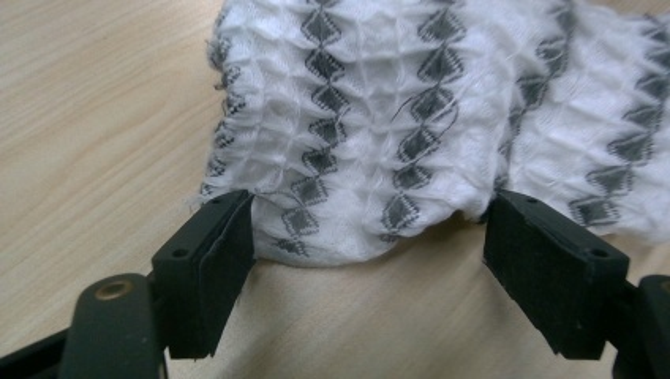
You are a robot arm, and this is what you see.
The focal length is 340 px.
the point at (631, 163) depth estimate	9 cm.
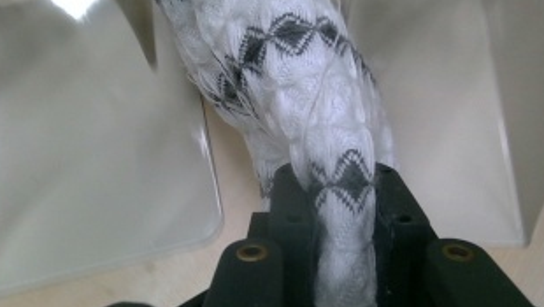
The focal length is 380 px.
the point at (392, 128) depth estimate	16 cm.
